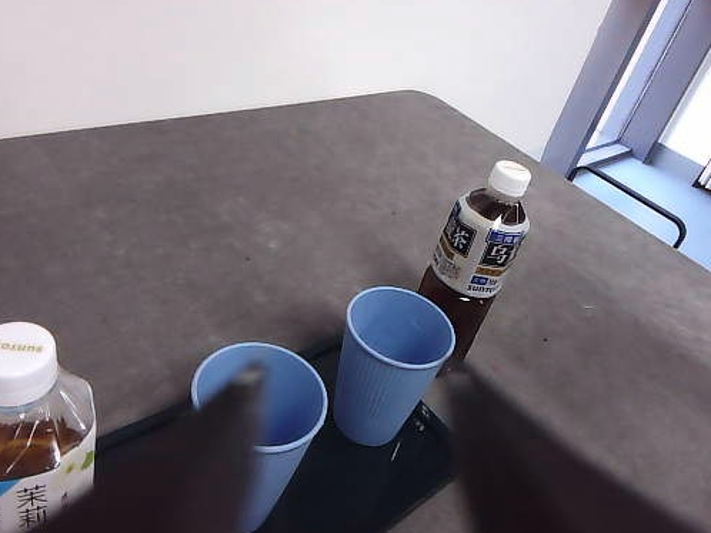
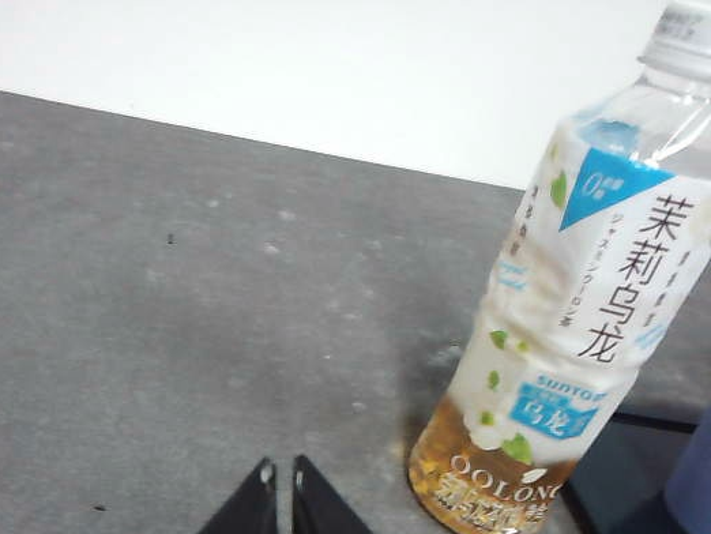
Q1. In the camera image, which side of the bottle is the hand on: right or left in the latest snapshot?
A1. left

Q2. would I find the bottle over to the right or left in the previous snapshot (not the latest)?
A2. left

